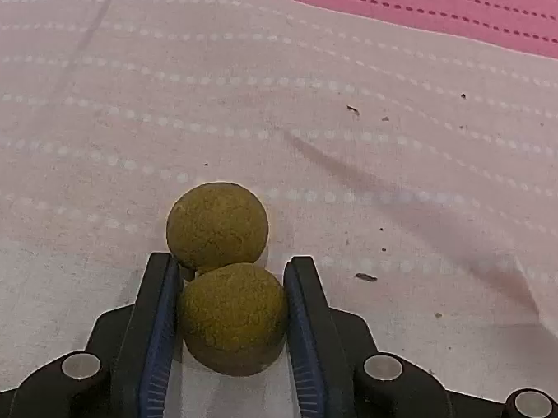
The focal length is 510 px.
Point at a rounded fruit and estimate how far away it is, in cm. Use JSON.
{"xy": [217, 226], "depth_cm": 12.0}
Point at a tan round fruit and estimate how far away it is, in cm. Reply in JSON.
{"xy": [235, 308], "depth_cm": 10.5}
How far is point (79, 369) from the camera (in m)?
0.076
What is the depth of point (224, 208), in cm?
12.2
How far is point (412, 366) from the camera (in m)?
0.077
